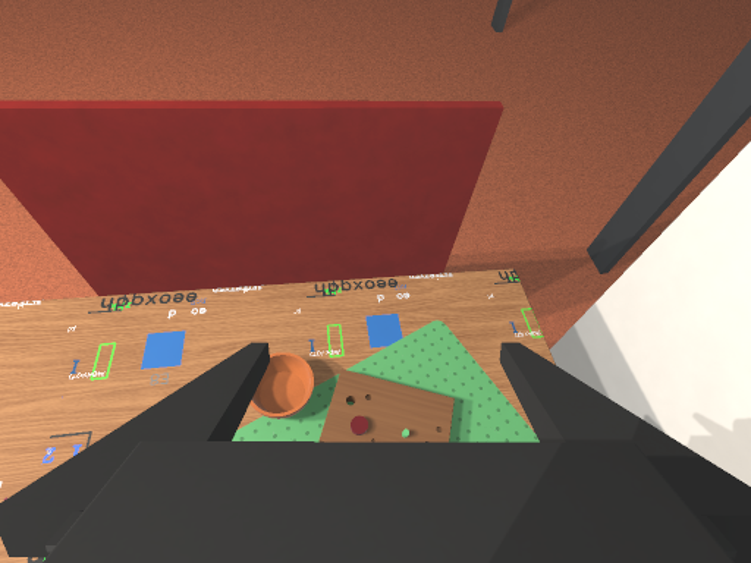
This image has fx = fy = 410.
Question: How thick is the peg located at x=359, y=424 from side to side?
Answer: about 2.0 centimetres

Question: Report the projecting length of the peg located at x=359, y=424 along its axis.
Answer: about 0.7 centimetres

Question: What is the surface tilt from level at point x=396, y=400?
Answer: about 0°

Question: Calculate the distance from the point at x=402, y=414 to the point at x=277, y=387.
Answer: about 15.2 centimetres

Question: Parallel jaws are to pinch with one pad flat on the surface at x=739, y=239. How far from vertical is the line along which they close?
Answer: about 90°

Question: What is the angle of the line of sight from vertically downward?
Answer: about 36°

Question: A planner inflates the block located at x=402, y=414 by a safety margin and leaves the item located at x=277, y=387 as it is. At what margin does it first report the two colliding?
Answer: about 2.4 centimetres

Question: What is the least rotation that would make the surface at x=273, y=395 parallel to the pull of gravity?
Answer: about 90°

